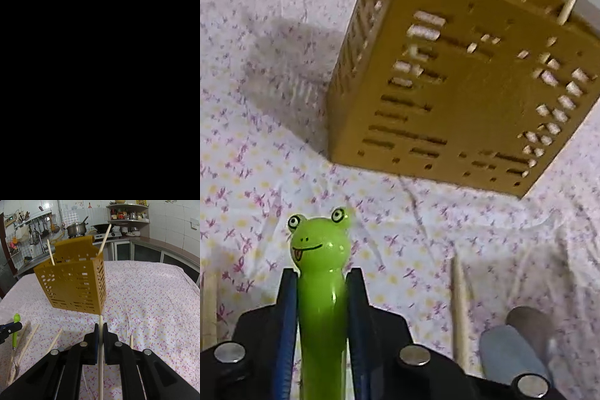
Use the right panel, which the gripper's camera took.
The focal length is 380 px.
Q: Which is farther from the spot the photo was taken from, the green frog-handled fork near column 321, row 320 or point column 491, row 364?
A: point column 491, row 364
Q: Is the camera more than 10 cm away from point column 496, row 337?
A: yes
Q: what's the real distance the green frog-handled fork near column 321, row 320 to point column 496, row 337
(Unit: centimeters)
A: approximately 12.3 cm
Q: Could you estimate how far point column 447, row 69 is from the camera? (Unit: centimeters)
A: approximately 18.8 cm
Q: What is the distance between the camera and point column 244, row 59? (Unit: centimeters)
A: approximately 25.4 cm
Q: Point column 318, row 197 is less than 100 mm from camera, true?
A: no
